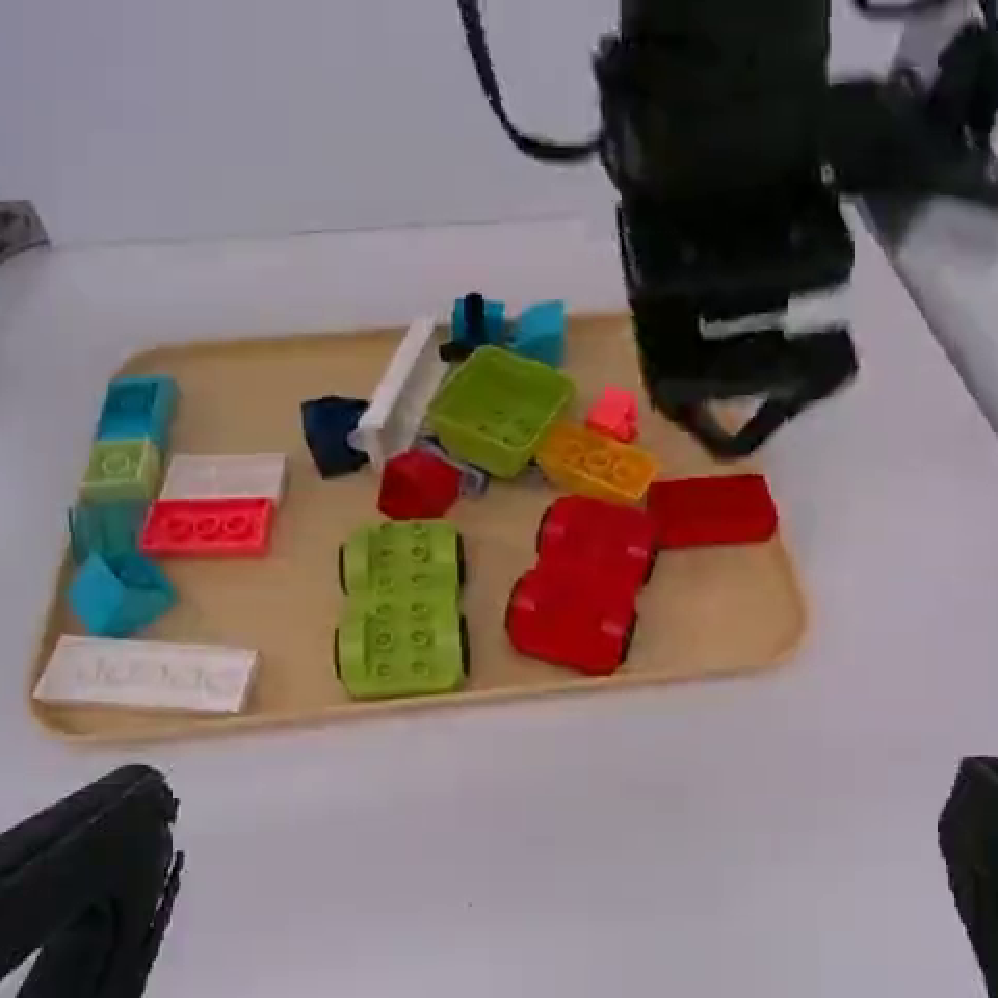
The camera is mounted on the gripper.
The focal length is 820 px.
Operator: On a slide of this picture viewed from its reverse side, which way from the red block at (724, 508) is the red car at (566, 618), right or left?
Robot: right
Operator: Turning the picture 90 degrees clockwise into portrait, which half would hold the wooden tray at (724, 608), the top or bottom?
Robot: bottom
Operator: Working rightmost-first in the camera view, which should be grasped before the other, the red car at (566, 618) or the red block at (724, 508)?
Robot: the red block
Operator: Would turning the camera left swing it toward or away from the wooden tray at (724, 608)?
Robot: away from
